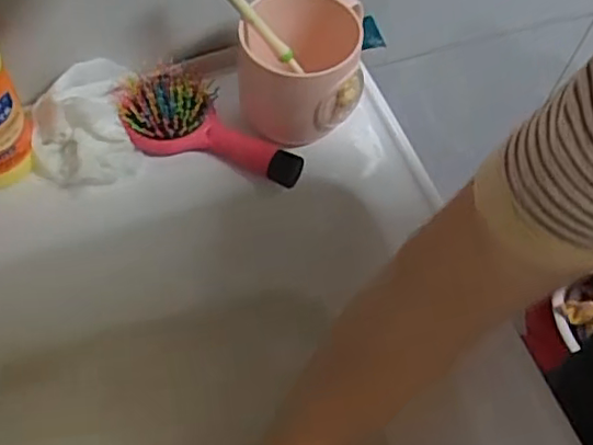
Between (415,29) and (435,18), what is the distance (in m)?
0.020

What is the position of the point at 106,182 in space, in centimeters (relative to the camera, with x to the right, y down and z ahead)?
(-13.9, -2.9, 47.2)

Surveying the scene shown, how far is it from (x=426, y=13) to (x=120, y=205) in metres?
0.330

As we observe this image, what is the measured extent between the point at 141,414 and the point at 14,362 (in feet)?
0.333

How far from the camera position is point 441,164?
1.077 m

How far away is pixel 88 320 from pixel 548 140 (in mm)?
350

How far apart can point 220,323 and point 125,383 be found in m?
0.086

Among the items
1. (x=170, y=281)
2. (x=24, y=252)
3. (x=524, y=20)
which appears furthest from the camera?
(x=524, y=20)

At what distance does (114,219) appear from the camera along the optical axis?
0.463 metres

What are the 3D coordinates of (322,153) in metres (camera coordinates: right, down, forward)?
(0.020, -0.053, 0.512)

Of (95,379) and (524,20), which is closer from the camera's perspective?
(95,379)

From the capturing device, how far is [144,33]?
1.657 feet

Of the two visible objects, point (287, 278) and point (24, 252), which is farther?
point (287, 278)

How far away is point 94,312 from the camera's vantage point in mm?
485

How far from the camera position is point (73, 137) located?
0.475 meters

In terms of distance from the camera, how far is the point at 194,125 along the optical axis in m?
0.489

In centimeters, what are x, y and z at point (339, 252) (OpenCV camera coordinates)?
(3.3, 2.4, 52.1)

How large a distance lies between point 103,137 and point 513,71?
0.712 metres

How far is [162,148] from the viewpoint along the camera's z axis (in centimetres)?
48.9

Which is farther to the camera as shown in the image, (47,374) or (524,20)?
(524,20)

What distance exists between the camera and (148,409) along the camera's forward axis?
49.6 cm

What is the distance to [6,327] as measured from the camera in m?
0.459

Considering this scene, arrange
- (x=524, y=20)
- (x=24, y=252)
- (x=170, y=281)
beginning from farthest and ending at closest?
(x=524, y=20)
(x=170, y=281)
(x=24, y=252)
